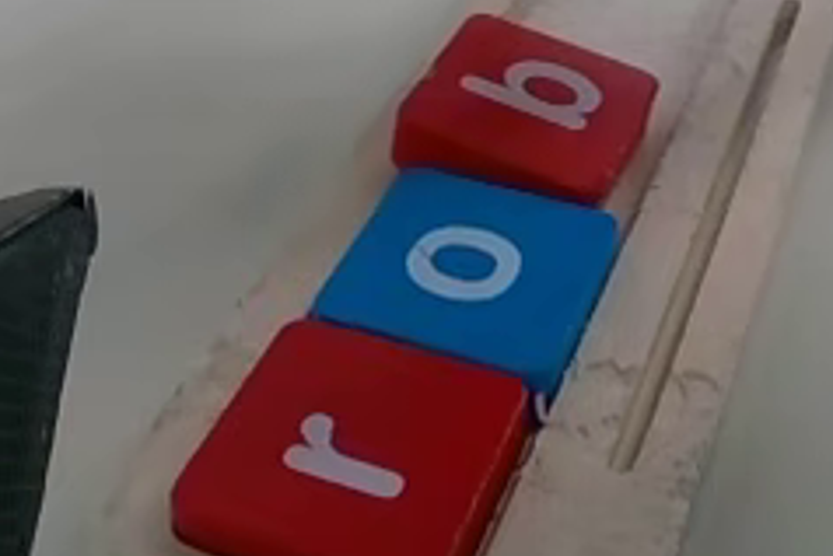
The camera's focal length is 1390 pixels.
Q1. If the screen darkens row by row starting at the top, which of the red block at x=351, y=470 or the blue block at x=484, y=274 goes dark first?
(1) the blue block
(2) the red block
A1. 1

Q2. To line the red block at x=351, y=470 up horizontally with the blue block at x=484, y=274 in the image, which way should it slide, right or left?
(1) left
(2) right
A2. 2

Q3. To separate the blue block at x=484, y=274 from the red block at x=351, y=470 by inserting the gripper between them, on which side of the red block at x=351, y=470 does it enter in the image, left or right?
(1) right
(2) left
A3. 1

